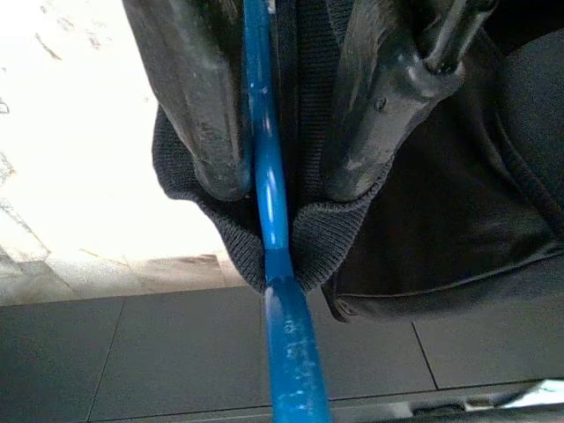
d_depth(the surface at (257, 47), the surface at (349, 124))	1.3 inches
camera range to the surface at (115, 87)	34.9 inches
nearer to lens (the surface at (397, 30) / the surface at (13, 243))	the surface at (397, 30)
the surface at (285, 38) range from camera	3.9 inches
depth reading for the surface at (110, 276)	38.6 inches
